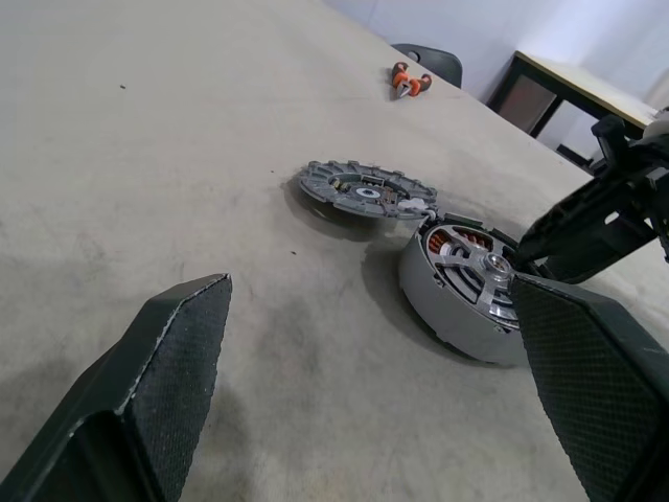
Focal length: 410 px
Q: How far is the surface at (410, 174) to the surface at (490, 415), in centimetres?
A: 19.3
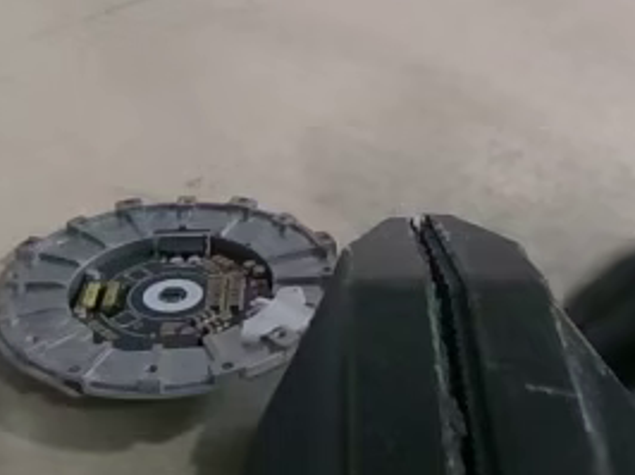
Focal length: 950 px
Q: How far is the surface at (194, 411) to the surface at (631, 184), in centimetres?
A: 21.2
